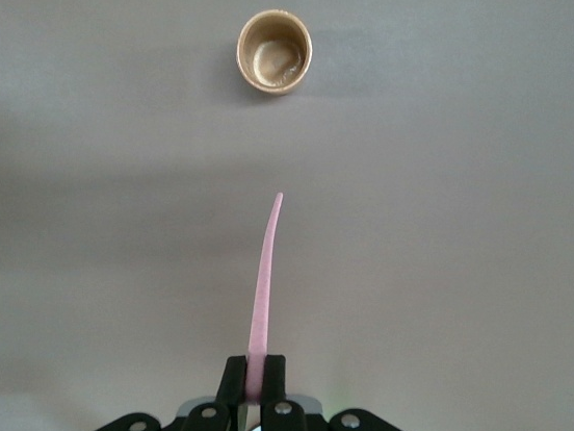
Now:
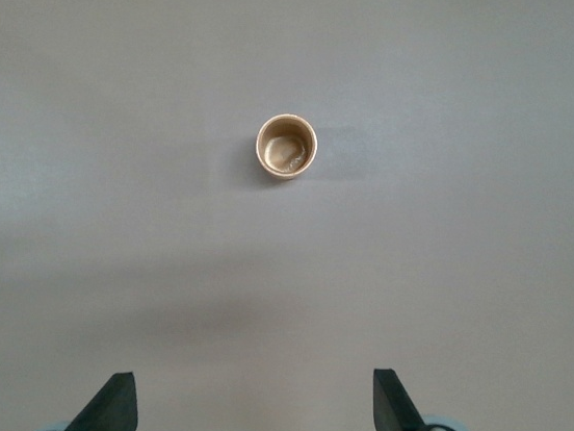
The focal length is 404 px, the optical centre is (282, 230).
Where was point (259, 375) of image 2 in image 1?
[246, 309]
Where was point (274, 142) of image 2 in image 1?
[264, 47]
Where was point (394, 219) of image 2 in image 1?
[403, 145]
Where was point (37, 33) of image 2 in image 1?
out of view
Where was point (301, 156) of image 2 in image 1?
[296, 66]
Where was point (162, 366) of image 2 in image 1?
[145, 298]
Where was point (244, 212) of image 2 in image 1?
[230, 133]
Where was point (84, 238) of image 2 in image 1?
[50, 160]
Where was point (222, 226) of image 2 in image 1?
[204, 149]
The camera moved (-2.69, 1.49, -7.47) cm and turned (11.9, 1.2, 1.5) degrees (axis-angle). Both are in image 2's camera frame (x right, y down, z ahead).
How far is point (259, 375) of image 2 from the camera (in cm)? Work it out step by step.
Same point in image 1: (246, 309)
Lens distortion: small
Corrected for the turn = (246, 309) rotated by (-11.9, -1.2, -1.5) degrees = (238, 403)
Disparity in y = 403 − 375 = 28 px
Pixels from centre = 403 − 230 = 173 px
Depth = (focal length × move down − pixels from centre × move ahead) / disparity = (404 × 1.49 − 173 × (-7.47)) / 28 = (601.96 − (-1292.31)) / 28 = 1894.27 / 28 = 67.7 cm
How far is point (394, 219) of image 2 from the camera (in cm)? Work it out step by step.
Same point in image 1: (403, 145)
Lens distortion: small
Corrected for the turn = (403, 145) rotated by (-11.9, -1.2, -1.5) degrees = (390, 227)
Disparity in y = 227 − 219 = 8 px, too small to triangulate
Estimated depth ≈ 65.9 cm
